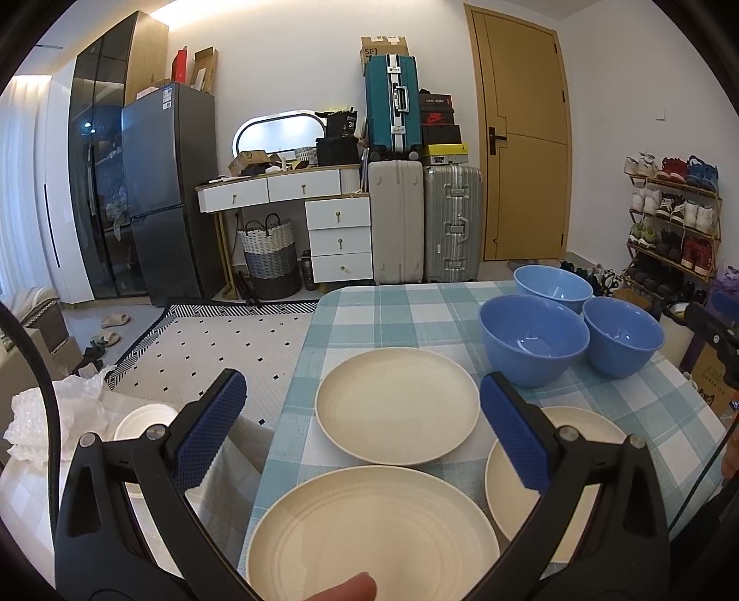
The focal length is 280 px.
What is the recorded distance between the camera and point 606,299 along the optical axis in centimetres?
43.0

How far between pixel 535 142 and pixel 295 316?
252.1cm

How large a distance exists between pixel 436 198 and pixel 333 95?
1.196 m

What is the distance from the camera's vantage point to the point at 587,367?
0.399 metres

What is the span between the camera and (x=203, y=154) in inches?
70.54

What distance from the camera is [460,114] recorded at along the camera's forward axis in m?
1.928

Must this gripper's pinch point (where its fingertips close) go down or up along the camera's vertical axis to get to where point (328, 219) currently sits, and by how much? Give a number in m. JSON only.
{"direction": "up", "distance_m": 0.474}

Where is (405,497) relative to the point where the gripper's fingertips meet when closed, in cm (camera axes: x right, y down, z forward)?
(4.6, 19.0, 11.4)

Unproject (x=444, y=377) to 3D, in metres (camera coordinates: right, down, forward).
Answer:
(0.132, 0.142, 0.436)

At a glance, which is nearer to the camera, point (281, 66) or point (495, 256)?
point (281, 66)

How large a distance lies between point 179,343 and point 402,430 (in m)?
1.627

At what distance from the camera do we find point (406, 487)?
253mm

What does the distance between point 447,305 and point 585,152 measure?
2.670 metres

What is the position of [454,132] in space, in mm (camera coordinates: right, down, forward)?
(623, -1069, 1655)

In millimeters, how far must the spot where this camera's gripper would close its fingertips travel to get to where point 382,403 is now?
304

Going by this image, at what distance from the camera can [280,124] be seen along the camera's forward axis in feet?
6.228

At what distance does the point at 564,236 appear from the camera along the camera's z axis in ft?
7.751

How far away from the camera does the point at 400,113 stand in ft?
5.178

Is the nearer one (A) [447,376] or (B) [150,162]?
(A) [447,376]

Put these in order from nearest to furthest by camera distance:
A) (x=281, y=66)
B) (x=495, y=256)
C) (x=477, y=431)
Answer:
(x=477, y=431)
(x=281, y=66)
(x=495, y=256)

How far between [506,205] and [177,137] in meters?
2.732

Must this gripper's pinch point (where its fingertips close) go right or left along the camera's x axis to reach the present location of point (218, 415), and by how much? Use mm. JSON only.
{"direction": "left", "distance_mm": 51}

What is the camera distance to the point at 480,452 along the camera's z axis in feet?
0.980

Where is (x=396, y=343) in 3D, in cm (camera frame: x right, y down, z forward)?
(6.4, 10.4, 54.8)

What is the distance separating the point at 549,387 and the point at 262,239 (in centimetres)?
179.6

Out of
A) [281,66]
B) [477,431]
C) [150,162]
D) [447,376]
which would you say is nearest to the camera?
[477,431]

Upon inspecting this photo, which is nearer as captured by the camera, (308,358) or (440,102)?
(308,358)
